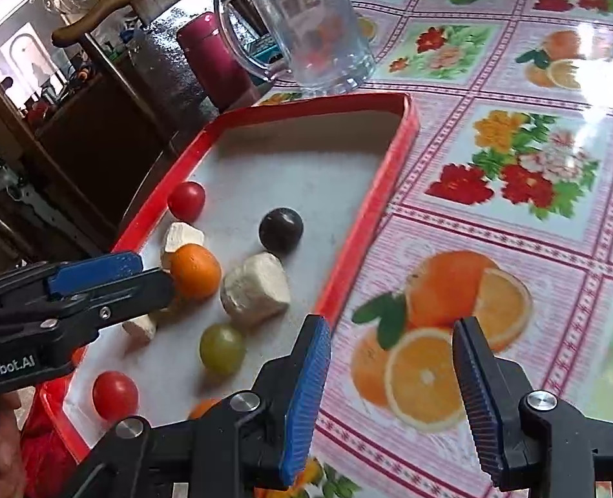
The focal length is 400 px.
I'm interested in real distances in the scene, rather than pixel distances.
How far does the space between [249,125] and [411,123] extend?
171 mm

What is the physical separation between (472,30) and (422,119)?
0.138 metres

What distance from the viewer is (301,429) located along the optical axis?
8.3 centimetres

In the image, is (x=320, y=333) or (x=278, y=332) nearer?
(x=320, y=333)

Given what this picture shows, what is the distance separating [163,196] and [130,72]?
513 millimetres

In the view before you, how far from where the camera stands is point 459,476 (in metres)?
0.132

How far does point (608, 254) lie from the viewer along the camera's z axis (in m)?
0.151

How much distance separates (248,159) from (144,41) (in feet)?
1.718

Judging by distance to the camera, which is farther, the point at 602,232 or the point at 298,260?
the point at 298,260

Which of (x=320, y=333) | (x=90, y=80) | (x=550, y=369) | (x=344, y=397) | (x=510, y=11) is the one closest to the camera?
(x=320, y=333)

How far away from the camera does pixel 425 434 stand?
15.0cm

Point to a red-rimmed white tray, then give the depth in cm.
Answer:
(377, 193), 20.9 cm

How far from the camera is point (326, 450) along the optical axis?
0.543 ft

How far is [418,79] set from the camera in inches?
12.27

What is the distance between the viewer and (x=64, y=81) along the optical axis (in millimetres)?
1102

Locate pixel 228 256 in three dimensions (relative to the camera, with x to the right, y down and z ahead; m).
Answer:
(-0.055, 0.005, 0.275)

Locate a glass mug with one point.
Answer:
(306, 12)

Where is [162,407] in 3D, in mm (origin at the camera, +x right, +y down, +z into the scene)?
(-93, 97, 222)

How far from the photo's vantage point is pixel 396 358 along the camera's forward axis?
178 millimetres
